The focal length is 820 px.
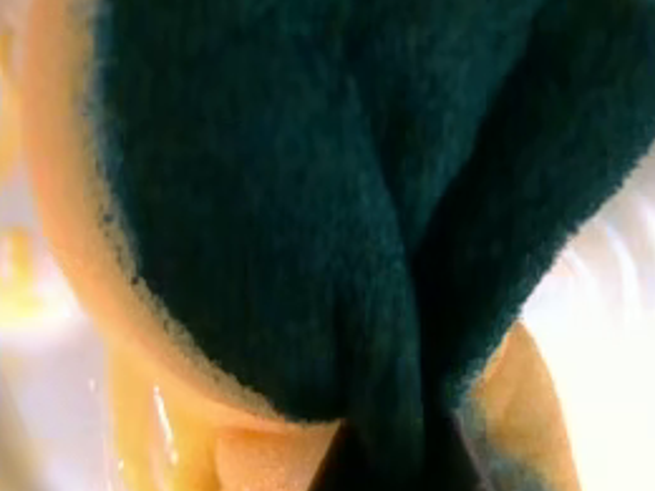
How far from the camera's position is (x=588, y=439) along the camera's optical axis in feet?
0.49

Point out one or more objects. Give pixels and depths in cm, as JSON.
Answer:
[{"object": "sponge", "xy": [356, 142], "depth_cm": 9.3}]

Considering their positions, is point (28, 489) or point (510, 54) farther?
point (28, 489)

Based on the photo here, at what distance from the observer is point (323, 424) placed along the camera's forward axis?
96 millimetres

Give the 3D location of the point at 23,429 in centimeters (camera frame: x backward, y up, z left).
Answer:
(-12.7, -2.6, 4.4)

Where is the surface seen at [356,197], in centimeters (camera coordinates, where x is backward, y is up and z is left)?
(-9.3, 0.6, -0.4)

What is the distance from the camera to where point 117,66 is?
0.318ft

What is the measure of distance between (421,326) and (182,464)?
0.05 metres

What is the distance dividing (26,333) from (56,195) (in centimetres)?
2.6

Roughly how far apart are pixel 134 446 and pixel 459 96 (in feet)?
0.24

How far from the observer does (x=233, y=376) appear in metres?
0.10

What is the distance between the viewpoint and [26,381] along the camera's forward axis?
12.4 centimetres

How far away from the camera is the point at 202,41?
0.10 metres

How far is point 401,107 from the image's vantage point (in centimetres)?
9.4

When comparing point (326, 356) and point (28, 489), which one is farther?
point (28, 489)

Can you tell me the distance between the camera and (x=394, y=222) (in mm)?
94

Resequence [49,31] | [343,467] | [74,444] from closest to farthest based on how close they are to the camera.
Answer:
1. [343,467]
2. [49,31]
3. [74,444]
